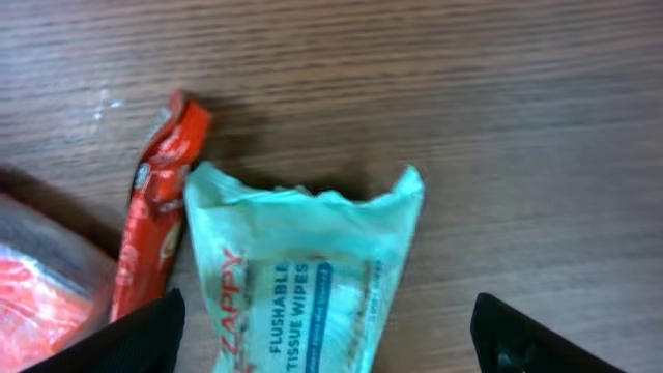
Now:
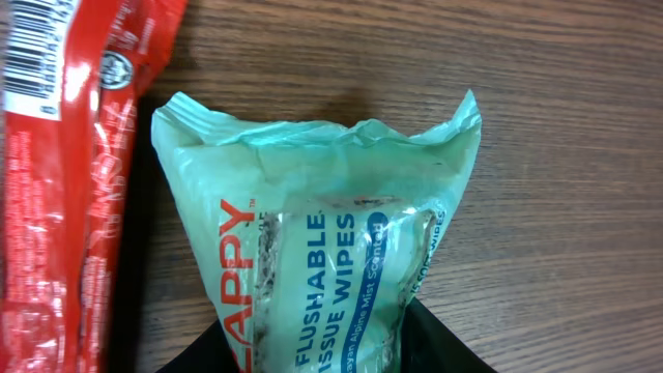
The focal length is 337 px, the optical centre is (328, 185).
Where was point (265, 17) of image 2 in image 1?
[291, 110]
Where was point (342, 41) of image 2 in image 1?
[351, 116]
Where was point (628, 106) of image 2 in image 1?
[657, 119]
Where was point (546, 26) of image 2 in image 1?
[546, 64]
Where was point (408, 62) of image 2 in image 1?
[409, 121]
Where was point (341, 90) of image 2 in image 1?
[354, 152]
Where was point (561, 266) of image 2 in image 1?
[588, 276]
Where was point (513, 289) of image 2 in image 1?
[534, 297]
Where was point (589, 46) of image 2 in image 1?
[600, 72]
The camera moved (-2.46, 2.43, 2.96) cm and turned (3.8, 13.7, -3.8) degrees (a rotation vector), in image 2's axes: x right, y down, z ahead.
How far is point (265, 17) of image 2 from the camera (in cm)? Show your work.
Same point in image 1: (291, 110)
Lens distortion: small
Without the rotation = (291, 110) rotated by (-3.8, -13.7, 3.8) degrees = (211, 125)
Parallax in y = 125 - 17 = 108 px
Pixels from centre = 125 - 185 = -60 px
Depth = (focal length · move down - pixels from centre · move ahead) / parallax = (337 · 2.43 - (-60) · 2.96) / 108 = (818.91 - (-177.6)) / 108 = 996.51 / 108 = 9.2 cm
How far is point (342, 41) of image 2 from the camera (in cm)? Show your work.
Same point in image 1: (351, 116)
Lens distortion: small
Without the rotation = (351, 116) rotated by (-3.8, -13.7, 3.8) degrees = (274, 137)
Parallax in y = 137 - 41 = 96 px
Pixels from centre = 137 - 185 = -48 px
Depth = (focal length · move down - pixels from centre · move ahead) / parallax = (337 · 2.43 - (-48) · 2.96) / 96 = (818.91 - (-142.08)) / 96 = 960.99 / 96 = 10.0 cm
